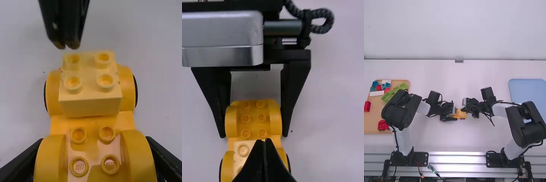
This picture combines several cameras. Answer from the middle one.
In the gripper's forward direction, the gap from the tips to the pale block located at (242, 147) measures 0.031 m.
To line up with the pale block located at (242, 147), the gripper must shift left.
